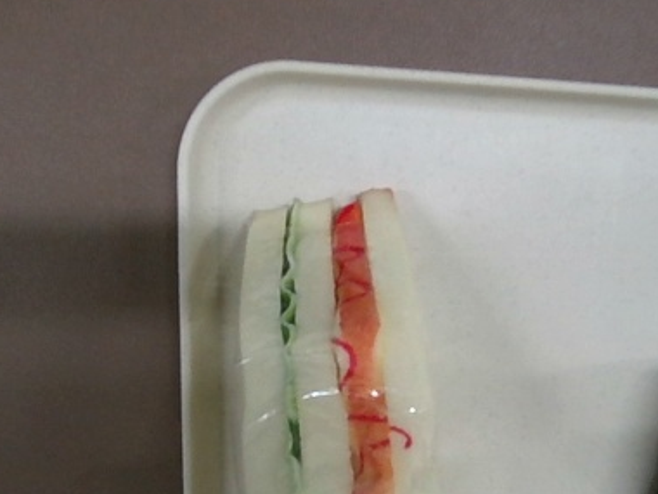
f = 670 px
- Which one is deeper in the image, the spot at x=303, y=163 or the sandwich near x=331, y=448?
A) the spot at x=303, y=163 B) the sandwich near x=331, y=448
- A
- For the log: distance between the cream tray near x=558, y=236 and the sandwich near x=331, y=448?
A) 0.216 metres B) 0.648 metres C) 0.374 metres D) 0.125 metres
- D
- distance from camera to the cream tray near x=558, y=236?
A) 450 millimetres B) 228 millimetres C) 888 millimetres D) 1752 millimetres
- B
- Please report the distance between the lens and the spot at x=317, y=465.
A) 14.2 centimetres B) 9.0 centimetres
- A
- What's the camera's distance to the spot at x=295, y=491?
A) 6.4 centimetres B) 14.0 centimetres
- B
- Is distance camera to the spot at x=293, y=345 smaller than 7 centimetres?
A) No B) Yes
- A
